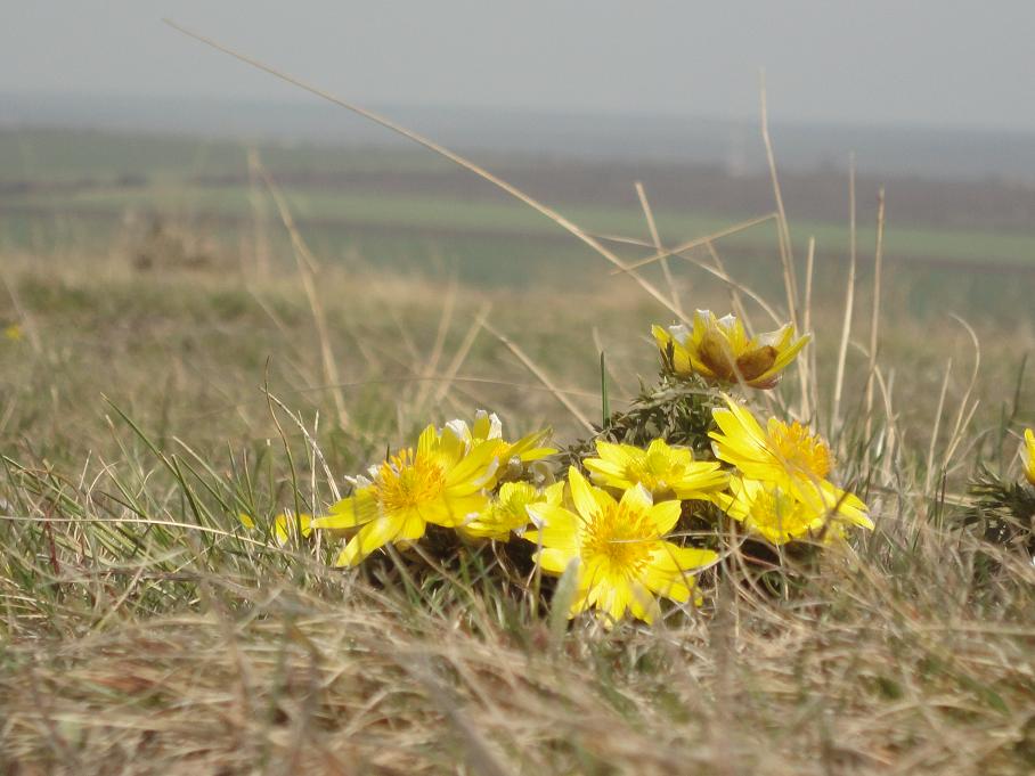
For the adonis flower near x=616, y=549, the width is 2.0 in.
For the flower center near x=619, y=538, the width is 0.8 in.
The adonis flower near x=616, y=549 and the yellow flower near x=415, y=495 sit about 2.3 in from each other.
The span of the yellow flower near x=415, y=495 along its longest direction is 2.3 in.
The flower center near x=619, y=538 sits 18.3 in from the camera.
